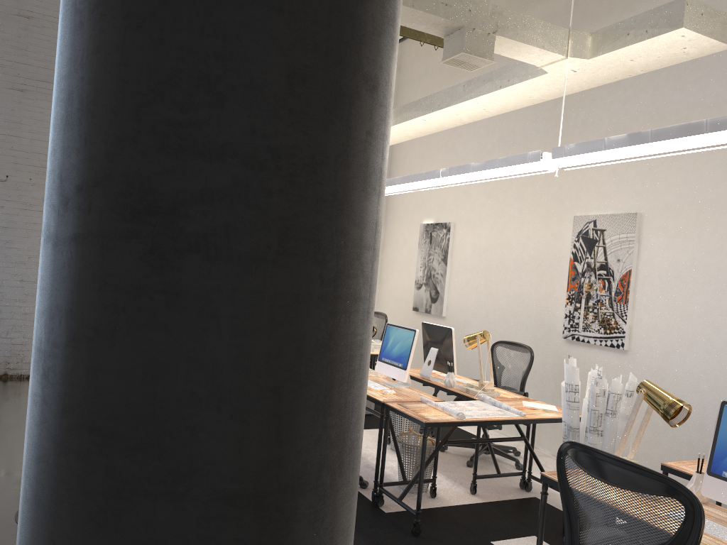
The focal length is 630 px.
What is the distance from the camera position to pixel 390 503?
14.6ft

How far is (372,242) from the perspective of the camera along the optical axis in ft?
3.14

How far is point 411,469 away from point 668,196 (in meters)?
3.06

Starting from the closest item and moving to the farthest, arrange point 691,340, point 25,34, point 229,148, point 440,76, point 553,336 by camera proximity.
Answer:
point 229,148 < point 691,340 < point 553,336 < point 25,34 < point 440,76

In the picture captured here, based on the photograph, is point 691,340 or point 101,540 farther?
point 691,340

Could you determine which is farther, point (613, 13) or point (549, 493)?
point (613, 13)

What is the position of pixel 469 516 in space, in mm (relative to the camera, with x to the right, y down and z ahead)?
(730, 1611, 4333)

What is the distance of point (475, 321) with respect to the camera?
7.37 metres

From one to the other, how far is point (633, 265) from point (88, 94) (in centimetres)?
531

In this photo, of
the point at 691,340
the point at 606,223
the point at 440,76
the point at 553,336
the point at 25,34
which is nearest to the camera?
the point at 691,340

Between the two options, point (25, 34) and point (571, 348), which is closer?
point (571, 348)

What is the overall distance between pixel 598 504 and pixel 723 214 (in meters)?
3.46

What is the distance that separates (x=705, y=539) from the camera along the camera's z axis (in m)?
2.37

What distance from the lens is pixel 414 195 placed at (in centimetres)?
879

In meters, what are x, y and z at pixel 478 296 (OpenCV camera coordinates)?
(1.34, 0.16, 7.35)

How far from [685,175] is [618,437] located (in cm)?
230

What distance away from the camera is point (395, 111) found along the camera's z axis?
6287mm

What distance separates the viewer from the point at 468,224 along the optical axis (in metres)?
7.63

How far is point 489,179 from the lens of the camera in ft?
15.6

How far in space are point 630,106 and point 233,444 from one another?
18.7ft

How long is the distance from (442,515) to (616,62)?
3.21 meters

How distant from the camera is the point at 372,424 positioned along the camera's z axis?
6.69 m

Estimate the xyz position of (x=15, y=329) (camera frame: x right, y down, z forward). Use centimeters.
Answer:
(-408, 56, 738)
